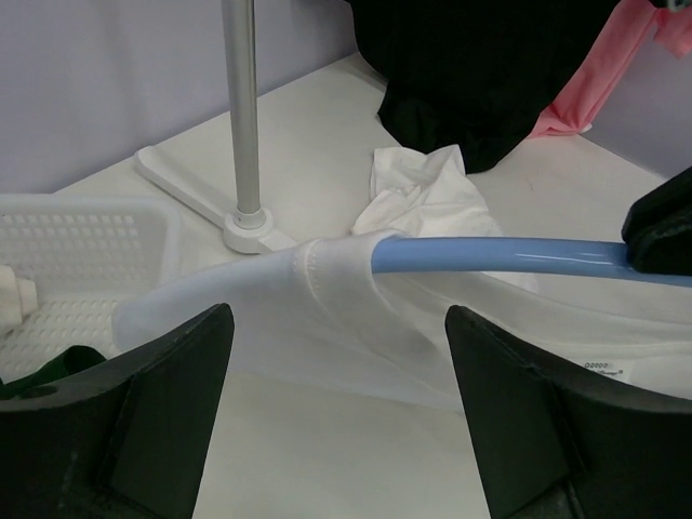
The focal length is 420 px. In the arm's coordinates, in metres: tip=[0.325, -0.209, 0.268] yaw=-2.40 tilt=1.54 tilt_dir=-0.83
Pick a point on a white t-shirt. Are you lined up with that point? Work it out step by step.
White t-shirt: pixel (320, 323)
Spot straight below the gripper: (342, 318)
Offset right in the image ~ -0.008 m
Offset up in the image ~ -0.001 m
Image right, in the arm's axes = (cos(yaw), sin(yaw)) = (cos(-2.40), sin(-2.40)) = (-0.737, -0.675)
Image up, in the arm's axes = (-sin(yaw), cos(yaw)) = (0.675, -0.737)
Move = offset right * image right + offset up * image up = -0.008 * (-0.737, -0.675) + (-0.001) * (0.675, -0.737) = (0.005, 0.006) m
Target = tip + move = (0.325, -0.209) + (0.005, 0.006) = (0.330, -0.203) m
Distance to move = sqrt(0.005**2 + 0.006**2) = 0.008 m
Lined up (within 0.02 m)? 0.008 < 0.02, so yes
